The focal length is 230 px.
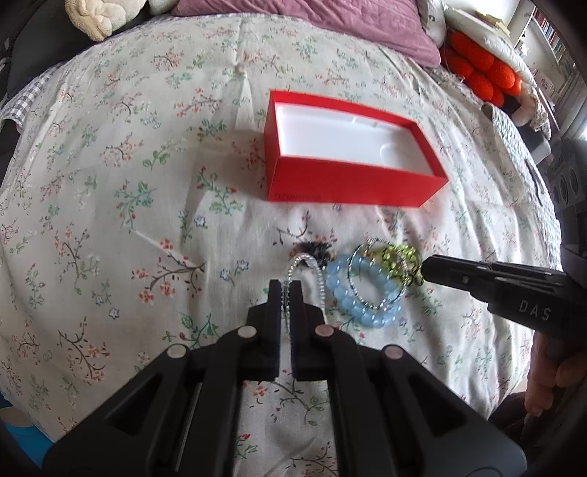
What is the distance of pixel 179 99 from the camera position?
22.1cm

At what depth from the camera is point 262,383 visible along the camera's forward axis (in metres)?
0.13

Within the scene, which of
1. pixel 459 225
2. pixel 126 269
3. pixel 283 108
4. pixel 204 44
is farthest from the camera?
pixel 204 44

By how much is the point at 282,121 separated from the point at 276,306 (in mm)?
161

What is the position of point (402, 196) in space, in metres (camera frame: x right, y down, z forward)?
(0.119, -0.035, 0.203)

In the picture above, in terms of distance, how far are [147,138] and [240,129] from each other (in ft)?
0.34

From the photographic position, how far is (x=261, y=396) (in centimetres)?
12.6

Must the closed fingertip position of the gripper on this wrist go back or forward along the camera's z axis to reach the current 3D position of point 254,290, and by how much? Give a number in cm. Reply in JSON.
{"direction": "forward", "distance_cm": 2.9}

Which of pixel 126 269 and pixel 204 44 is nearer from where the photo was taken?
pixel 126 269

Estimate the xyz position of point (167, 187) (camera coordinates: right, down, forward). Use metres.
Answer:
(-0.101, -0.038, 0.175)

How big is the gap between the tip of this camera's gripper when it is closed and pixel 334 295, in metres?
0.06

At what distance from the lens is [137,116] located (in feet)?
0.67

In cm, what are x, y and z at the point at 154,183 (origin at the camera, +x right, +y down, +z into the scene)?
(-11.6, -4.3, 17.5)

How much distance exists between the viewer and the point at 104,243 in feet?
0.48

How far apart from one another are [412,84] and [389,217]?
0.35 metres

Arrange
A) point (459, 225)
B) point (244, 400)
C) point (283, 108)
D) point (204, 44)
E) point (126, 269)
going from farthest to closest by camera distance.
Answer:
point (204, 44) → point (459, 225) → point (283, 108) → point (126, 269) → point (244, 400)

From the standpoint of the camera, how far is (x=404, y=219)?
0.705 feet

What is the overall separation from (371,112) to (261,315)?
22.9 cm

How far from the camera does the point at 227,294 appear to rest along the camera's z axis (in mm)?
154

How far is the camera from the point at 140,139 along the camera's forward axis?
0.19m

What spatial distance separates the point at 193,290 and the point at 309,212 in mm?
114

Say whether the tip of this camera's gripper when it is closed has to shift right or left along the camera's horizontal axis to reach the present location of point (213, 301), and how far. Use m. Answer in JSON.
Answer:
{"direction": "left", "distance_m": 0.050}

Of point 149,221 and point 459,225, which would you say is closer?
point 149,221

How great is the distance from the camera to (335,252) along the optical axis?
0.613 feet

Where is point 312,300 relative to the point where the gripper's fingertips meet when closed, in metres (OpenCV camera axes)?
(0.022, 0.019, 0.037)

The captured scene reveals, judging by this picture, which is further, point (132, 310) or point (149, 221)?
point (149, 221)

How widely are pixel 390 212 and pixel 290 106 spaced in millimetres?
148
